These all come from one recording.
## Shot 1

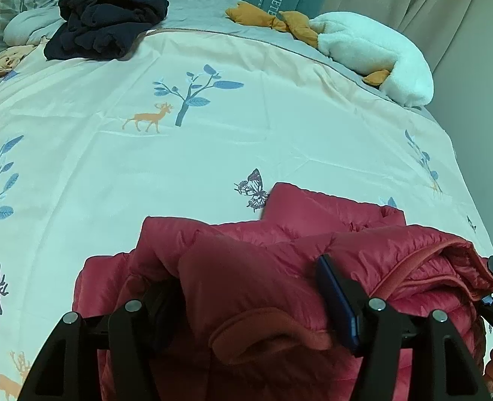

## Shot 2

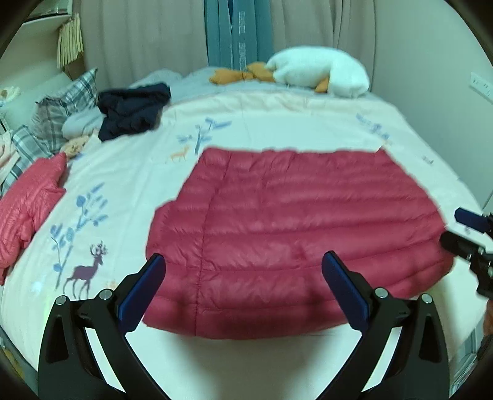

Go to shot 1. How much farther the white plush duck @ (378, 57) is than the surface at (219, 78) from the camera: 10.3 centimeters.
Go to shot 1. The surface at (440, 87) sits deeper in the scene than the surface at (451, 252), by 81.4 centimeters.
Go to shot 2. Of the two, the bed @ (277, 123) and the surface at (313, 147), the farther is the bed @ (277, 123).
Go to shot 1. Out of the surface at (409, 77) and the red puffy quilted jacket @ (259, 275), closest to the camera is the red puffy quilted jacket @ (259, 275).
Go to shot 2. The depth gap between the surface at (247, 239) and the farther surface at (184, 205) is 4.7 centimeters.
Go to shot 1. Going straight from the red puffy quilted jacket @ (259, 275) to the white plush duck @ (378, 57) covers 75.0 centimeters.
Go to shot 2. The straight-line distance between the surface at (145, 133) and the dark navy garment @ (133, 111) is 9.9 centimeters.
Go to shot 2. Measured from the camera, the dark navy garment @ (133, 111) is 52.7 centimeters away.
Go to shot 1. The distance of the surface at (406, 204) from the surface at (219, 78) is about 43.2 centimeters.
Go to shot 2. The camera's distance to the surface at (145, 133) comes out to 57.3 centimeters.
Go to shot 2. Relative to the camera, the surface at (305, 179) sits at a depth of 22.9 centimeters.
